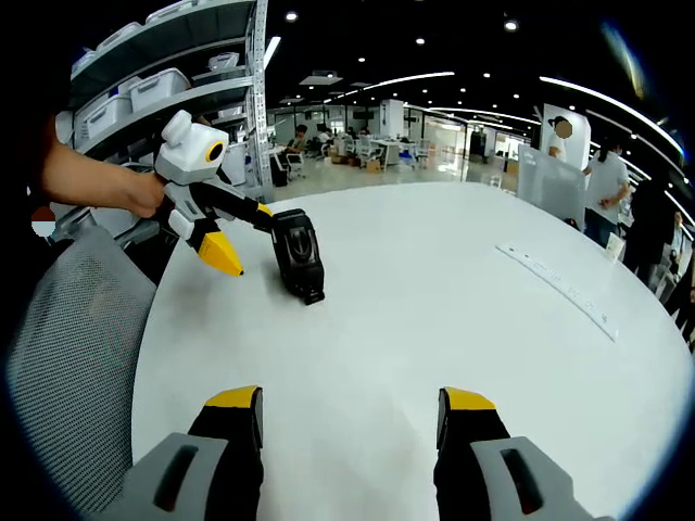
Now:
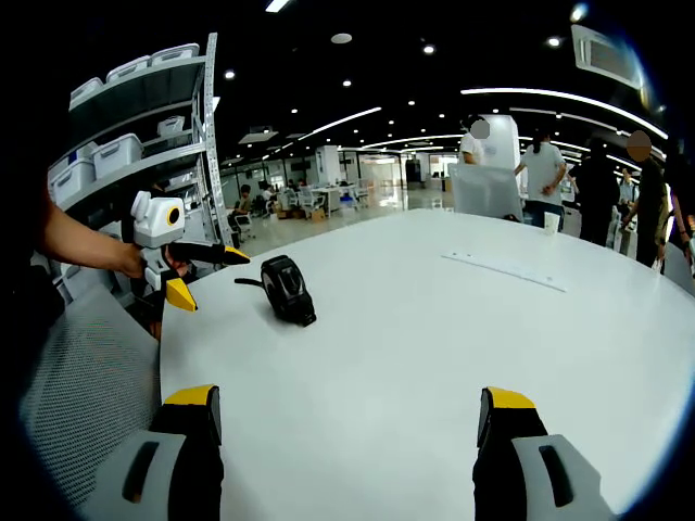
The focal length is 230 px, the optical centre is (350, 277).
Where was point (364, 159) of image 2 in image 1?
[429, 120]
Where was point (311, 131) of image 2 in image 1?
[377, 83]
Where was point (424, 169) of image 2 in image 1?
[488, 145]
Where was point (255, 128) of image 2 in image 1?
[318, 71]
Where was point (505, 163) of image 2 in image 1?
[573, 162]
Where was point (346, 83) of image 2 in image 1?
[420, 40]
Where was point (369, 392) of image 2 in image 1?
[350, 420]
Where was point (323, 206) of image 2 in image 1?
[379, 158]
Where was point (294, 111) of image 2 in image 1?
[362, 60]
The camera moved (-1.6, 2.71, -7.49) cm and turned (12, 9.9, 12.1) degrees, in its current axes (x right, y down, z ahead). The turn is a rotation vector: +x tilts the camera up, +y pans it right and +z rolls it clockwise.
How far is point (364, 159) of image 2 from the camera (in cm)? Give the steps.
Match in image 1: (429, 120)
Lens distortion: too large to triangulate
Depth by eye ≈ 515.6 cm
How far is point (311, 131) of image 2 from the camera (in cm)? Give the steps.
Match in image 1: (377, 83)
Lens distortion: too large to triangulate
Depth by eye ≈ 479.4 cm
